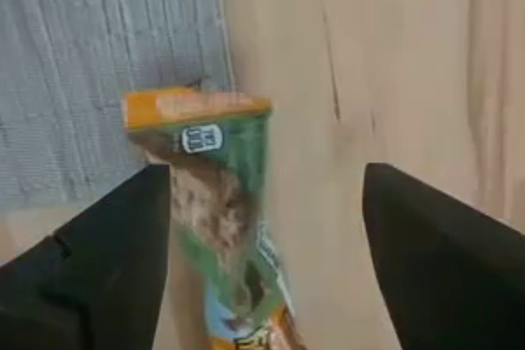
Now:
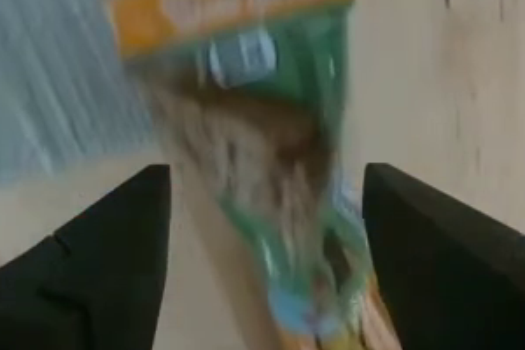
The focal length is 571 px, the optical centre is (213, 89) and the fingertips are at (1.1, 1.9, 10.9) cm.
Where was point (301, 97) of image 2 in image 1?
[236, 167]
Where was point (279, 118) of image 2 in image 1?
[222, 178]
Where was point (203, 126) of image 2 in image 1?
[173, 179]
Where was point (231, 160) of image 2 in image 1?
[189, 203]
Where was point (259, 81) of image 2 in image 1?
[210, 154]
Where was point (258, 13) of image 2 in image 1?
[213, 111]
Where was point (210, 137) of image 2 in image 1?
[177, 186]
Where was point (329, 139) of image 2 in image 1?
[254, 197]
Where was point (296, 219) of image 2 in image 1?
[228, 249]
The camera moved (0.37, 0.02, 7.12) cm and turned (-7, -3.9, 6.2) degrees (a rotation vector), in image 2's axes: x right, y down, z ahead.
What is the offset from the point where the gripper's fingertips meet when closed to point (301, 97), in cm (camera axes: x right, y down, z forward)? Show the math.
Match in image 1: (236, 167)
Lens distortion: small
Without the rotation = (236, 167) rotated by (7, 3.9, -6.2) degrees = (279, 92)
Parallax in x = 279 − 301 = -22 px
Pixels from centre = 279 − 213 = 66 px
Depth = (focal length × move right − pixels from centre × move ahead) ÷ parallax = (571 × 0.37 − 66 × 7.12) ÷ (-22) = (211.27 − 469.92) ÷ (-22) = -258.65 ÷ (-22) = 11.8 cm
Right of the camera = (x − centre x) × depth ÷ focal length = (301 − 213) × 11.8 ÷ 571 = 1.8 cm
Down from the camera = (y − centre y) × depth ÷ focal length = (97 − 89) × 11.8 ÷ 571 = 0.2 cm
From the fingertips = (right, down, depth) − fingertips = (1.8, 0.2, 11.8) − (1.1, 1.9, 10.9) = (0.7, -1.7, 0.9) cm
Would the fingertips close on that exact spot? maybe
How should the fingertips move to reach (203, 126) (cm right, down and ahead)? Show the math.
Match in image 1: (173, 179)
Lens distortion: small, but the point shifts too little to triangulate reliably
Depth ≈ 12.1 cm
Right of the camera = (x − centre x) × depth ÷ focal length = (203 − 213) × 12.1 ÷ 571 = -0.2 cm
Down from the camera = (y − centre y) × depth ÷ focal length = (126 − 89) × 12.1 ÷ 571 = 0.8 cm
From the fingertips = (right, down, depth) − fingertips = (-0.2, 0.8, 12.1) − (1.1, 1.9, 10.9) = (-1.3, -1.1, 1.2) cm
Would the fingertips close on that exact spot? maybe
